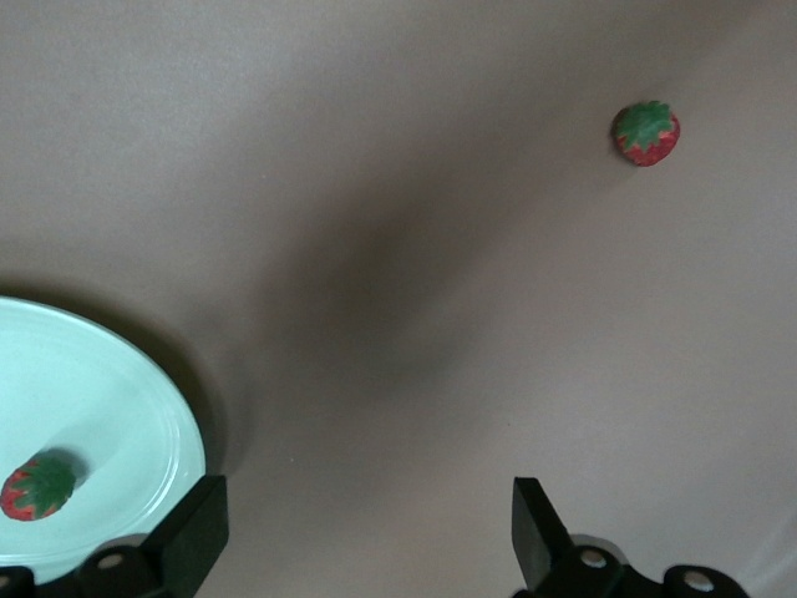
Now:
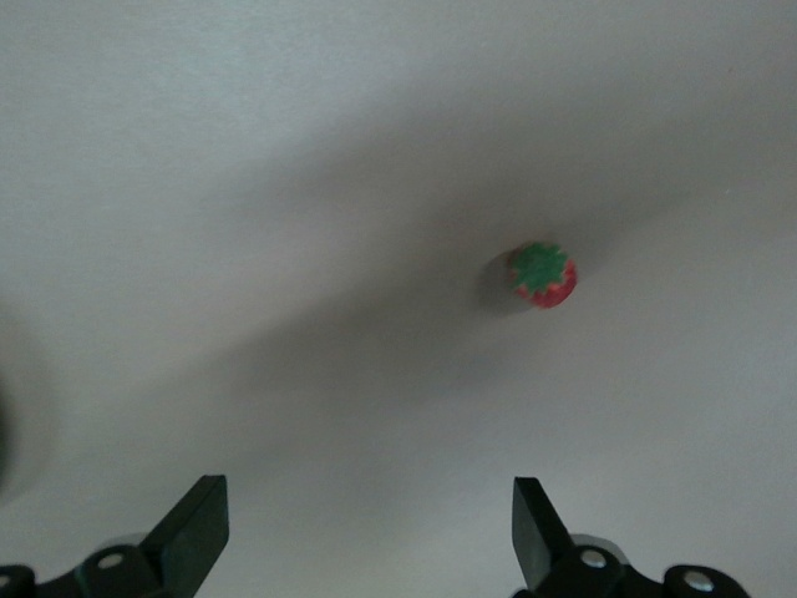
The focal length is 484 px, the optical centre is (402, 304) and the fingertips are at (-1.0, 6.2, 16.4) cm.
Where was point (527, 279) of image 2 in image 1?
[638, 136]
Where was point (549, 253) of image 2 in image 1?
[651, 108]
